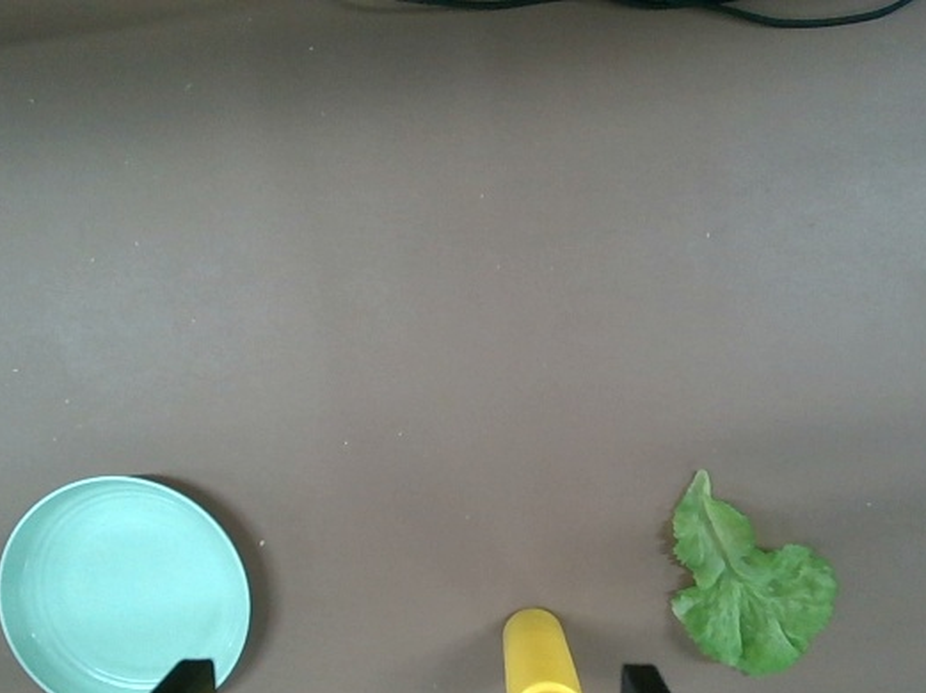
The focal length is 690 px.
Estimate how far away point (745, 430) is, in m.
0.529
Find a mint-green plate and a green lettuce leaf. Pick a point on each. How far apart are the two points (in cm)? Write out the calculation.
Mint-green plate: pixel (123, 581), depth ≈ 54.6 cm
Green lettuce leaf: pixel (756, 605), depth ≈ 53.4 cm
Gap across the image ≈ 50.0 cm
Depth gap = 54.6 - 53.4 = 1.2 cm
Distance = √(gap across the image² + depth gap²) = √(50.0² + 1.2²) = 50.0 cm
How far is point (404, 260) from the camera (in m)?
0.520
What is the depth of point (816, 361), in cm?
52.2
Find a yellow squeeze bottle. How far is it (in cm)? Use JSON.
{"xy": [542, 688], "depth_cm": 41.8}
